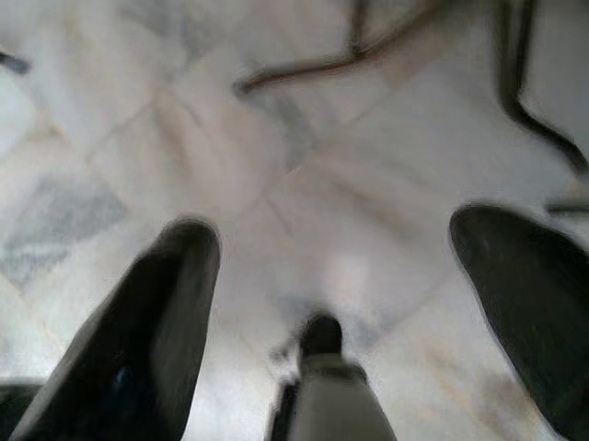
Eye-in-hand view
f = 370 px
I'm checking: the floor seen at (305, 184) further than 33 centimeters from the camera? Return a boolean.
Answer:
True
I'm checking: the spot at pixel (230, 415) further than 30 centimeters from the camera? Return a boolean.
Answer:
True
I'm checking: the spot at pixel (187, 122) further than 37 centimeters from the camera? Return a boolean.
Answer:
True
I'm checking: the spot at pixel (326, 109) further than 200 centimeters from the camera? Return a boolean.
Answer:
False
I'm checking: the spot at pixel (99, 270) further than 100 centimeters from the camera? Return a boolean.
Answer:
False
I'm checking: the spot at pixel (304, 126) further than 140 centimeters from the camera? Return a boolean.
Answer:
False
